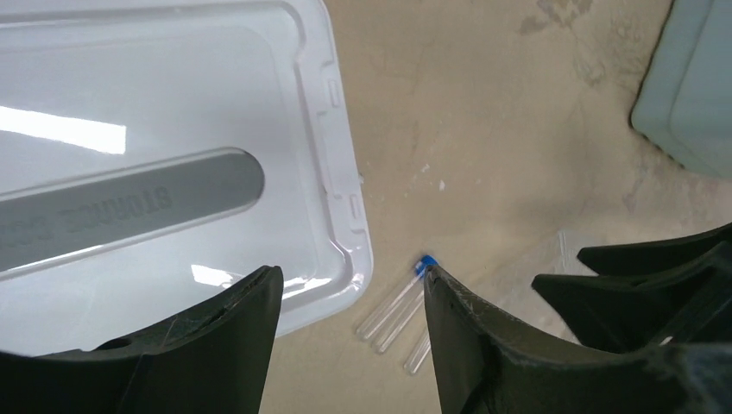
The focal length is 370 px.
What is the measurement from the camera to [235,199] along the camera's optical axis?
0.684 ft

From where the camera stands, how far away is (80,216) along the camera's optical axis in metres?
0.18

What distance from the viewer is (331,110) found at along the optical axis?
22.6 cm

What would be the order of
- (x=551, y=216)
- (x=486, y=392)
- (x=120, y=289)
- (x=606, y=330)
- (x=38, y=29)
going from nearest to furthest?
(x=486, y=392)
(x=38, y=29)
(x=120, y=289)
(x=606, y=330)
(x=551, y=216)

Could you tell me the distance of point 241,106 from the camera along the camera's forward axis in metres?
0.20

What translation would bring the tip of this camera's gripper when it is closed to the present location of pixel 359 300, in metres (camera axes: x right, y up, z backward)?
(-0.001, -0.043, -0.131)

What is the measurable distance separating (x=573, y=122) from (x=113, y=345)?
383 mm

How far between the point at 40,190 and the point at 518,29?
0.33 meters

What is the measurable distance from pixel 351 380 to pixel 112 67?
257 millimetres

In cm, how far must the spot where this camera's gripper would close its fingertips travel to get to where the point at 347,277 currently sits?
10.8

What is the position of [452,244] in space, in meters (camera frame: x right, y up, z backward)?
(0.068, -0.028, -0.310)

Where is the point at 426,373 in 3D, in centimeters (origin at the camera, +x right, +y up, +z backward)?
(4.9, -14.5, -32.8)

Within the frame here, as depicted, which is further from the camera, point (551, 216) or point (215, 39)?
point (551, 216)

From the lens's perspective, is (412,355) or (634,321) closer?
(634,321)

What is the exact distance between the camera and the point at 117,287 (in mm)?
191

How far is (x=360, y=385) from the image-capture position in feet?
0.97

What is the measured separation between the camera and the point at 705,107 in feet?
1.06

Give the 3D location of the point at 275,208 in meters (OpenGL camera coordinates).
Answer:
(-0.057, 0.001, -0.221)

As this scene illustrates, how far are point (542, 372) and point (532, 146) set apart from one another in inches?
12.38

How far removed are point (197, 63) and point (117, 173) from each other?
2.67 inches

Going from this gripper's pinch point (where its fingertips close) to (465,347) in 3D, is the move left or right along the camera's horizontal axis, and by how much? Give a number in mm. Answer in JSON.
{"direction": "right", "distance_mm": 30}

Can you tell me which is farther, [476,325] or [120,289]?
[120,289]

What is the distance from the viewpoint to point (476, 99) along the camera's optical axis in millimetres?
291

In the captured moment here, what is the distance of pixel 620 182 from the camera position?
0.40 m

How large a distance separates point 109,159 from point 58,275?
0.06m

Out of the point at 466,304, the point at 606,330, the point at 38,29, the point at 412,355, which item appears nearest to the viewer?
the point at 466,304

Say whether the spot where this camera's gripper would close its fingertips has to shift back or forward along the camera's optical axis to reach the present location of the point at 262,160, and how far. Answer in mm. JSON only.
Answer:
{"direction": "forward", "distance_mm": 63}
